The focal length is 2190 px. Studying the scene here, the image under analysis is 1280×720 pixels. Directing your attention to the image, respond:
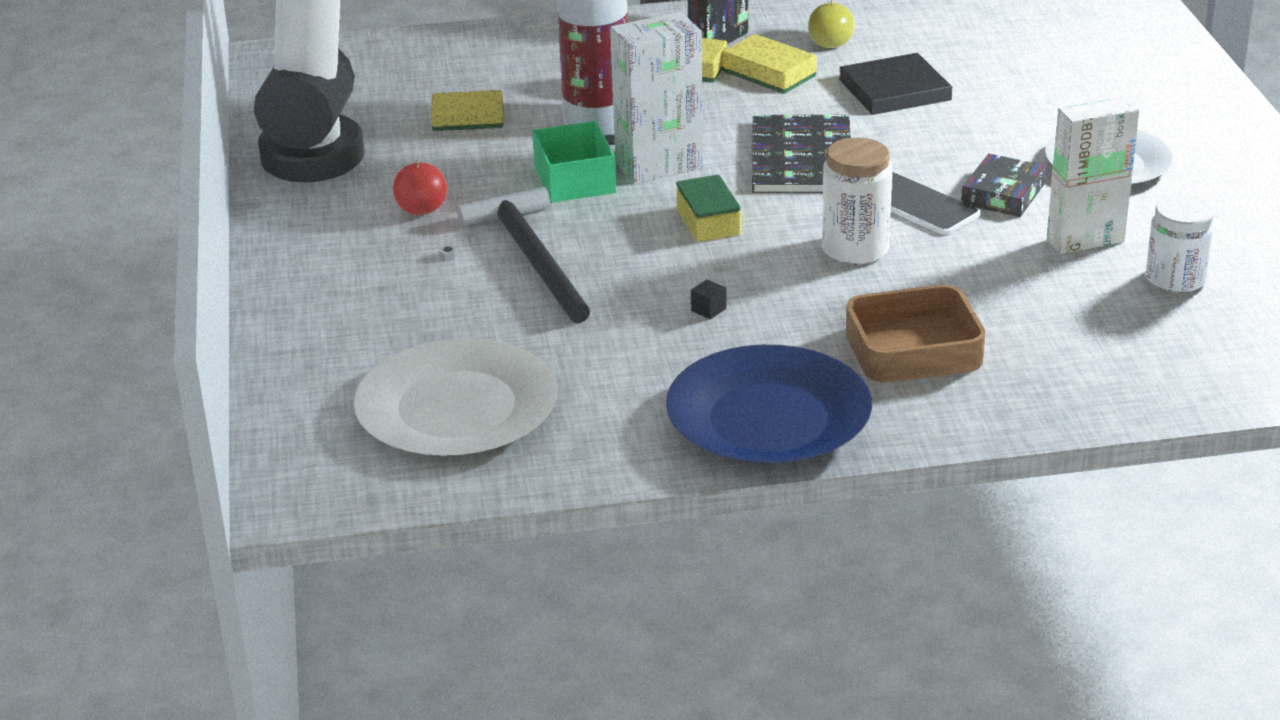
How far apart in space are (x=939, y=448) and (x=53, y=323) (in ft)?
6.860

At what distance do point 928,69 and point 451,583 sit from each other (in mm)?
1023

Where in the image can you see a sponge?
(708, 208)

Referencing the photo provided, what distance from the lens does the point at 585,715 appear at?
2986mm

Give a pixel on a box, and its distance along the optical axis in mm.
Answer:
[1092,174], 2506 mm

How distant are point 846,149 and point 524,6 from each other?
97.98 inches

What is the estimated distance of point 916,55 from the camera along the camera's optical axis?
9.675 feet

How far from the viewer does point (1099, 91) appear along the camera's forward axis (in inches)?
113.93

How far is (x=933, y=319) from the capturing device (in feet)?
8.013

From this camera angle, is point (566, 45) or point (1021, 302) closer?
point (1021, 302)

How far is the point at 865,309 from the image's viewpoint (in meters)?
2.429

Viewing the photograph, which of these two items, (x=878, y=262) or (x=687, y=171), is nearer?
(x=878, y=262)

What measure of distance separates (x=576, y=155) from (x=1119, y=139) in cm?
68.5

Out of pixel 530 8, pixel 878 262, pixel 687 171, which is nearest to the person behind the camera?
pixel 878 262

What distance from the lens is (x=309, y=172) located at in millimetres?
2736

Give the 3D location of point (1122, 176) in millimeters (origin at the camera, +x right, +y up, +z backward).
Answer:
(555, 211, -2521)

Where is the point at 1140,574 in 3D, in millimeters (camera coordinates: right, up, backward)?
(731, -313, -3201)

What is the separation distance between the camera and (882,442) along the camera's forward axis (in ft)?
7.409

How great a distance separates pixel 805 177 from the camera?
8.852 ft
